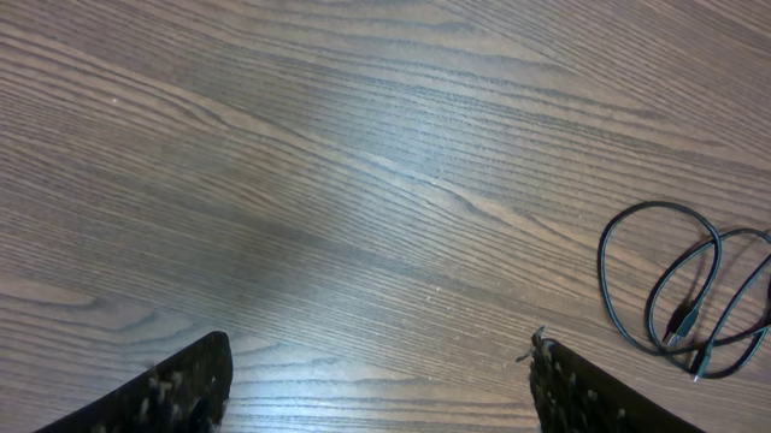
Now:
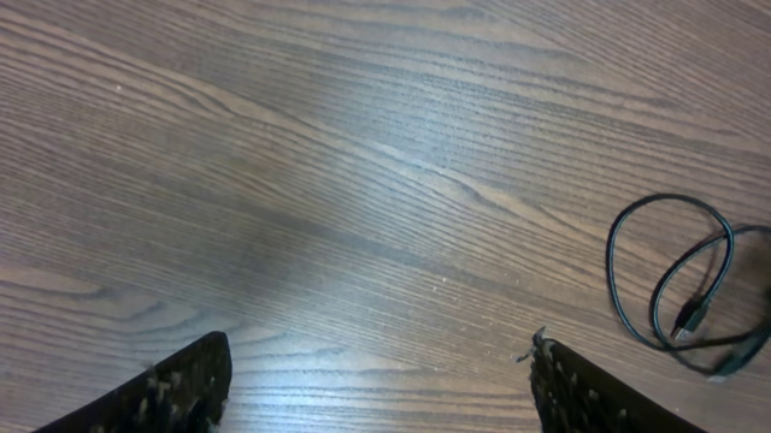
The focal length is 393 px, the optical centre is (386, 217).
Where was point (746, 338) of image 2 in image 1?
[736, 340]
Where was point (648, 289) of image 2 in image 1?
[639, 297]
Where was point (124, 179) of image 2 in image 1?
[119, 191]
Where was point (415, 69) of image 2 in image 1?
[407, 81]
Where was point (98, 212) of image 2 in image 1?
[92, 223]
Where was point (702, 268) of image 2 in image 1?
[691, 276]
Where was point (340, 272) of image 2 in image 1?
[334, 282]
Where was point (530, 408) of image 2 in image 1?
[524, 416]
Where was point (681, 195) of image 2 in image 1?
[669, 203]
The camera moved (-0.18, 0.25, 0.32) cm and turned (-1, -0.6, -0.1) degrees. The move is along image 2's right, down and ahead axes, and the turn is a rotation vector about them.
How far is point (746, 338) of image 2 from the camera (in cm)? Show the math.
Same point in image 1: (736, 340)
Lens distortion: small
With the camera's turn undone = (736, 340) rotated by (1, 0.6, 0.1) degrees = (741, 334)
Disparity in x = 741 - 746 = -5 px, too small to triangulate
Estimated depth: about 38.4 cm
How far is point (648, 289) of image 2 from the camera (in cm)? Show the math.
Same point in image 1: (639, 297)
Lens distortion: small
With the camera's turn undone = (639, 297) rotated by (1, 0.6, 0.1) degrees = (644, 291)
Disparity in x = 644 - 648 = -4 px, too small to triangulate
Estimated depth: about 35.6 cm
